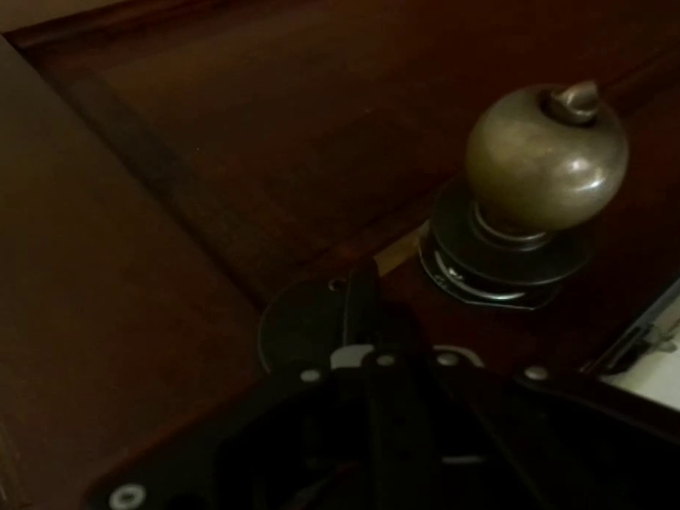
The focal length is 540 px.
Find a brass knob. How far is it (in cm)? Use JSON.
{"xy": [548, 148], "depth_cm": 17.4}
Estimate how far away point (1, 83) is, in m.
0.315
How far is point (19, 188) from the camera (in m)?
0.256
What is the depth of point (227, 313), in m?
0.213
